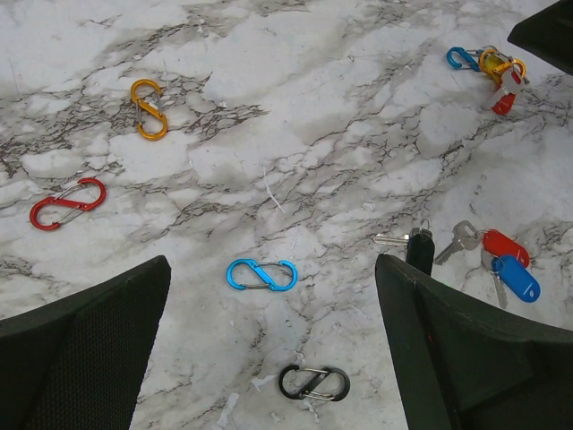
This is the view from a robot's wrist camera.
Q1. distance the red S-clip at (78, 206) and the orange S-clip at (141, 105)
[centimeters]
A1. 9.0

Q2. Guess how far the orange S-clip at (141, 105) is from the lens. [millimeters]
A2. 270

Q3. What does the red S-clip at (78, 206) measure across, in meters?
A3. 0.020

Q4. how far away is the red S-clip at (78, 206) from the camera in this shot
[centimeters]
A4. 24.3

